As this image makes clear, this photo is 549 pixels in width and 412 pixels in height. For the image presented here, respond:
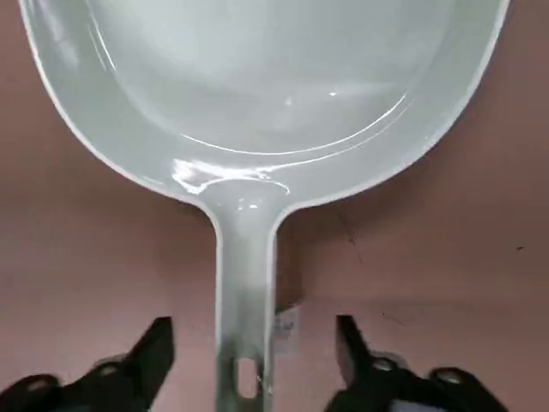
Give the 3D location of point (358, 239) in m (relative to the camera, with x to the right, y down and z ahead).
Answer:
(0.058, 0.023, 0.231)

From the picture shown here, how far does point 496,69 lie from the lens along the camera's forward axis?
0.189 meters

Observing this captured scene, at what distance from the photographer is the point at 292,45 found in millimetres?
193

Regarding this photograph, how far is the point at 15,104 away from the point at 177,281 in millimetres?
165

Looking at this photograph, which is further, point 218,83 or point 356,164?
point 218,83

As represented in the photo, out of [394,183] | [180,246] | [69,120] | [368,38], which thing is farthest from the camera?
[180,246]

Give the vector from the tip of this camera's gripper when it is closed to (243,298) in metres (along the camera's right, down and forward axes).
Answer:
(-0.009, -0.006, 0.023)

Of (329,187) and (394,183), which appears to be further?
(394,183)

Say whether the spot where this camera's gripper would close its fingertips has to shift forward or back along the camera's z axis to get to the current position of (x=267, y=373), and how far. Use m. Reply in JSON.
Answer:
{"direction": "forward", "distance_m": 0.024}

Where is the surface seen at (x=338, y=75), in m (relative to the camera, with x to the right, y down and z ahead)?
(0.037, -0.078, 0.195)

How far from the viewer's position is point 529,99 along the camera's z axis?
0.192 m

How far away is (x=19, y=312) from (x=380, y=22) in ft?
1.152

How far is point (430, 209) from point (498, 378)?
15.6cm

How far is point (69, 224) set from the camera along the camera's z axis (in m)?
0.249

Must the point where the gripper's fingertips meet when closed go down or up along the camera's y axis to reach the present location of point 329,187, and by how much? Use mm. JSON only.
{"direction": "up", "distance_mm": 65}

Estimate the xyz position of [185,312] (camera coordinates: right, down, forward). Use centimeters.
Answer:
(-7.2, 8.4, 26.6)

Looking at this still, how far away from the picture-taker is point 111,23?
0.194 metres

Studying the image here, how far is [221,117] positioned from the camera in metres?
0.209

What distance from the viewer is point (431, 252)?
9.02 inches

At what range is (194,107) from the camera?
0.208 meters

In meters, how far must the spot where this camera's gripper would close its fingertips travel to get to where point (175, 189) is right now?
0.082

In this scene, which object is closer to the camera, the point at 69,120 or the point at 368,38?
the point at 69,120

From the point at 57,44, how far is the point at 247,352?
19.4 cm

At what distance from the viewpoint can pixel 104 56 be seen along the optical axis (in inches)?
7.74

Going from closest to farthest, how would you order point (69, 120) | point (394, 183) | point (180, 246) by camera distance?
point (69, 120)
point (394, 183)
point (180, 246)

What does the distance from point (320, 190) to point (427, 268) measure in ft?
0.377

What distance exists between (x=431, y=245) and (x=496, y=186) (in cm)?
5.5
